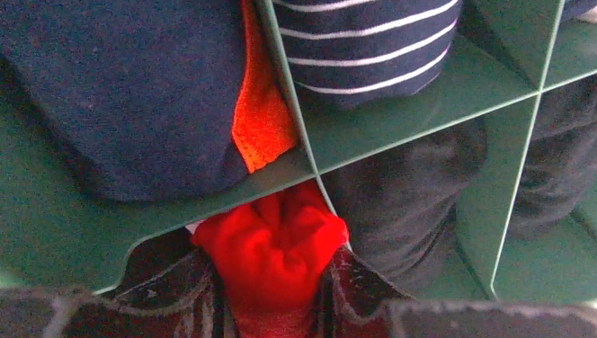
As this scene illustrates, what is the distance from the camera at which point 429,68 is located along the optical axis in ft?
0.319

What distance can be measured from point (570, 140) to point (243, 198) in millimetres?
117

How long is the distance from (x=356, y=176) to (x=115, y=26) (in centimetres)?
7.1

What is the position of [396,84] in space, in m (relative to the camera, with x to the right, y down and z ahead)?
(0.024, -0.021, 0.095)

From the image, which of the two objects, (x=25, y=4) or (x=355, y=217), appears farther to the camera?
(x=355, y=217)

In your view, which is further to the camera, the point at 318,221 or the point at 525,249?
the point at 525,249

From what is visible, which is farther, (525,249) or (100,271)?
(525,249)

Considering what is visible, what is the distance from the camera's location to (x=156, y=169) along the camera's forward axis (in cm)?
8.7

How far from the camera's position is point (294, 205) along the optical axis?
0.362ft

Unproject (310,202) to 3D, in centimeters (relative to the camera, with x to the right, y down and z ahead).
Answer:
(0.3, 1.0, 11.1)

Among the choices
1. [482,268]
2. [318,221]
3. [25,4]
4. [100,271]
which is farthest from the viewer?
[482,268]

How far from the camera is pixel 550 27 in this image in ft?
0.297

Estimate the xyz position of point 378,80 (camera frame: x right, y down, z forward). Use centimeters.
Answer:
(1.9, -2.1, 9.3)

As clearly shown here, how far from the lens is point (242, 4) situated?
0.078m

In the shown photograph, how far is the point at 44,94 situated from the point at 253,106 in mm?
42

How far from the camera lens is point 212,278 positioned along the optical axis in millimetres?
88

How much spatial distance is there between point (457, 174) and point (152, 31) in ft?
0.305

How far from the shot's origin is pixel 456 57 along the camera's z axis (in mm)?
109

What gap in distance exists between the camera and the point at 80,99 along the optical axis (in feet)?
0.241

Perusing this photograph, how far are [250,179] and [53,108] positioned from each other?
1.76 inches

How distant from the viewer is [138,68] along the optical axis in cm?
7.3

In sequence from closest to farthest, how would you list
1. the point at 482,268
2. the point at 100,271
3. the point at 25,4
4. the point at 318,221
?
the point at 25,4 → the point at 100,271 → the point at 318,221 → the point at 482,268

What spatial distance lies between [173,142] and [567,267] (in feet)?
0.590
